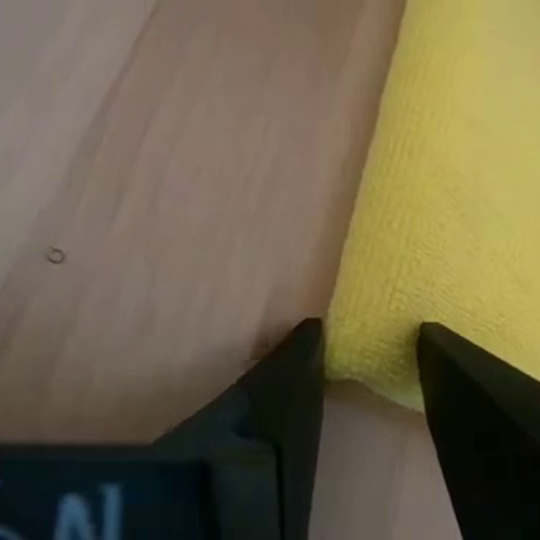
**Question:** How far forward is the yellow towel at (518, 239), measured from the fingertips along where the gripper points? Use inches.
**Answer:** 1.4 inches.

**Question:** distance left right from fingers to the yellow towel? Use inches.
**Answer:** 1.7 inches right.

